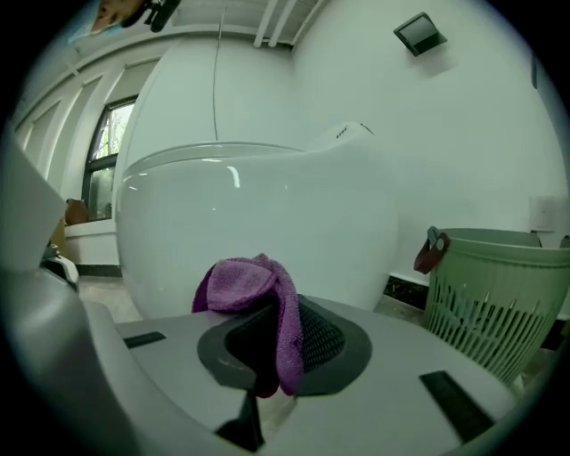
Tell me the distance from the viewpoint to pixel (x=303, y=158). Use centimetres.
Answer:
Approximately 14.9 cm
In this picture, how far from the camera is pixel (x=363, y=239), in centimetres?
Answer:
Approximately 20.1 cm
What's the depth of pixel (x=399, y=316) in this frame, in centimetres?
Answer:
Approximately 33.9 cm
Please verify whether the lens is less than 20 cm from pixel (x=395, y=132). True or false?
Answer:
False
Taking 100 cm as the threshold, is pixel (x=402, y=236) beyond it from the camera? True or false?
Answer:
False
